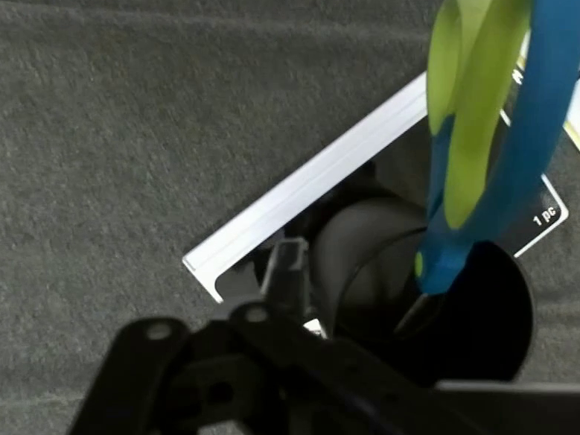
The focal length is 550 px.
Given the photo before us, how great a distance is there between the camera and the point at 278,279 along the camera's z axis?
13.4cm

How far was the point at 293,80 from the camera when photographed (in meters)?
0.303

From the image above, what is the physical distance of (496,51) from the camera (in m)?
0.133

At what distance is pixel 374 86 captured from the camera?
30.5 centimetres

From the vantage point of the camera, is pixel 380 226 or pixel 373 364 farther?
pixel 380 226

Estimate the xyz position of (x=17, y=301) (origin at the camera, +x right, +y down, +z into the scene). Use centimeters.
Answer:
(-14.5, 4.5, 31.7)

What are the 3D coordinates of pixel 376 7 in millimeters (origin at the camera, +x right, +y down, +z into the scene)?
(48, -117, 298)

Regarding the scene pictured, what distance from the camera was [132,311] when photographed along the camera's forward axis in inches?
12.64

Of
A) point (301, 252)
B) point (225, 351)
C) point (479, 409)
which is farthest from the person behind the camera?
point (301, 252)

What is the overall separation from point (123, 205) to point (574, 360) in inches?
11.82

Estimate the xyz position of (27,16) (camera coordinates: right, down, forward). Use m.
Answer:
(-0.130, -0.101, 0.291)

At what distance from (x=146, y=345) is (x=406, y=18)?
0.253 metres

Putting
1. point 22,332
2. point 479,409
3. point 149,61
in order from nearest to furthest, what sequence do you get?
point 479,409
point 149,61
point 22,332

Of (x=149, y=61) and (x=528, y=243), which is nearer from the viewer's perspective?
(x=149, y=61)

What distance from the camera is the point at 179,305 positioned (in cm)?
32.2

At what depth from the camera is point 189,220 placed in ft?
1.030

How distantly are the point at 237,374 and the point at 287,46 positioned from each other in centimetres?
22.3

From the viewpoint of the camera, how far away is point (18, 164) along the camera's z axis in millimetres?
304

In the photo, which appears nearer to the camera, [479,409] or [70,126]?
[479,409]

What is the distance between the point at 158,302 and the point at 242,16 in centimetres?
16.4

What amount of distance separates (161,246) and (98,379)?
0.722 feet

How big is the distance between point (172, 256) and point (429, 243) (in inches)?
6.93

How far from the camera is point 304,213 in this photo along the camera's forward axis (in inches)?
12.08
